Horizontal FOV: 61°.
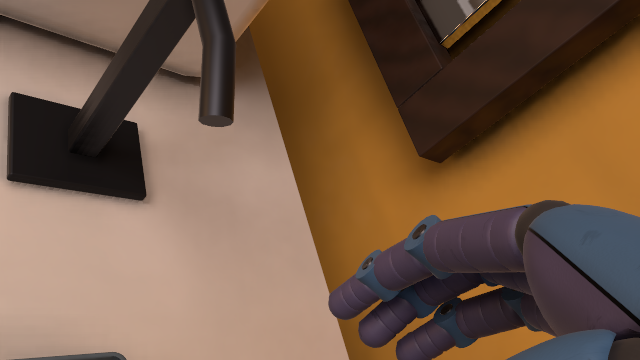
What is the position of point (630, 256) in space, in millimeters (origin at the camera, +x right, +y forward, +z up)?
(52, 92, -13)

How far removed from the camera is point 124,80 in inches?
12.93

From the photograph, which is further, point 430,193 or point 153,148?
point 430,193

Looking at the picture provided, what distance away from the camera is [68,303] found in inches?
12.58

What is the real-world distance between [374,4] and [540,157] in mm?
239

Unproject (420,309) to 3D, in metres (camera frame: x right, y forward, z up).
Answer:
(0.040, 0.214, -0.051)

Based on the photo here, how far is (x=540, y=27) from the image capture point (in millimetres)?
436

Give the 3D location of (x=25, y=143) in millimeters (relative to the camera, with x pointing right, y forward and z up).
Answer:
(-190, 352, 24)

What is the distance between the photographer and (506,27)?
459mm

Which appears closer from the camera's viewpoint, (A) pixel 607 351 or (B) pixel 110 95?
(A) pixel 607 351

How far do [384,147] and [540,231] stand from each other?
0.50 meters

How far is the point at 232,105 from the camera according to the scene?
252 millimetres

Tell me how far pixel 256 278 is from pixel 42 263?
15.7 centimetres

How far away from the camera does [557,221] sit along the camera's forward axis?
11.5cm

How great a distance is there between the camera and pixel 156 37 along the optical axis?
308 mm

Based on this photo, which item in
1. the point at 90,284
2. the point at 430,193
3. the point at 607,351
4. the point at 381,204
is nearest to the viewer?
the point at 607,351

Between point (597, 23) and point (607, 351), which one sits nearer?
point (607, 351)

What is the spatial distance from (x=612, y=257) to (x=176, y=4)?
261 mm

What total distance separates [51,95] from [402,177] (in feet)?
1.15

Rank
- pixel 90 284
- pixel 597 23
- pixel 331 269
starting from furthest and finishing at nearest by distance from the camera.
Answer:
pixel 331 269, pixel 597 23, pixel 90 284

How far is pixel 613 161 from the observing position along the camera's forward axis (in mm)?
435

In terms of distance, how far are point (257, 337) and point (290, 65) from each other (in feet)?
1.55

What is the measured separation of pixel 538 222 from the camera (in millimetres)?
121
